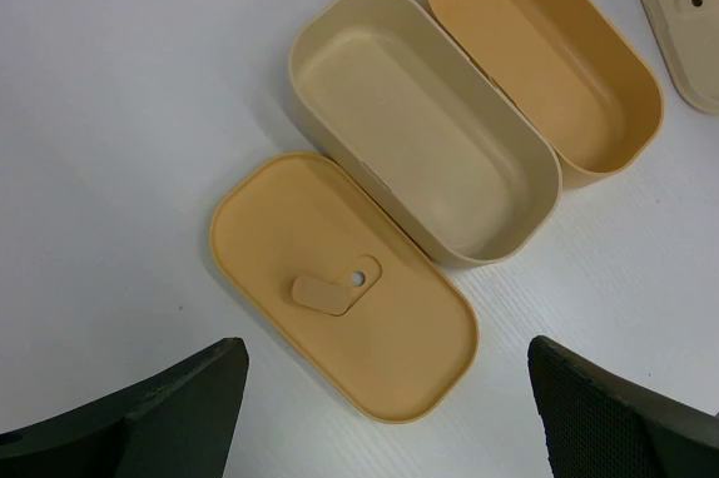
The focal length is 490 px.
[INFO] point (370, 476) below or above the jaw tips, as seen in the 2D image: below
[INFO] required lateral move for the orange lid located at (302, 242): left
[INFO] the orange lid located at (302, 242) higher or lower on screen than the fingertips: higher
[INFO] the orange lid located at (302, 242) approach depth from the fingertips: 14.0 centimeters
